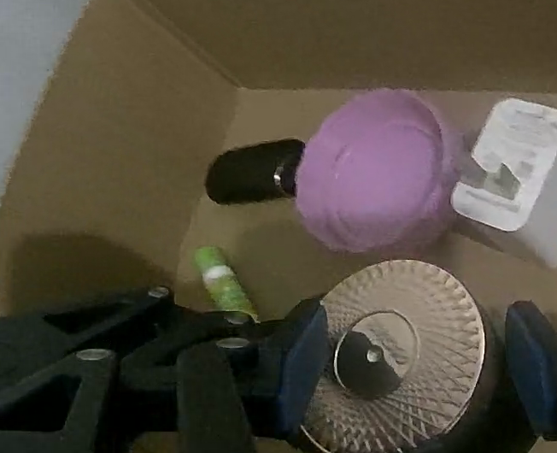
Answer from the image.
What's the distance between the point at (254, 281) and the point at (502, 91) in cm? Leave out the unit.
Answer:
14.6
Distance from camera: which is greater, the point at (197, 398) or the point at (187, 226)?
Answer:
point at (187, 226)
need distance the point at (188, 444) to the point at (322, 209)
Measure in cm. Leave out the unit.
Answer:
20.4
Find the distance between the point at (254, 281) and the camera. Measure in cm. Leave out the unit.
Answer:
31.0
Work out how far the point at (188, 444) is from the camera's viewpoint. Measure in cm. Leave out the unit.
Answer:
7.4
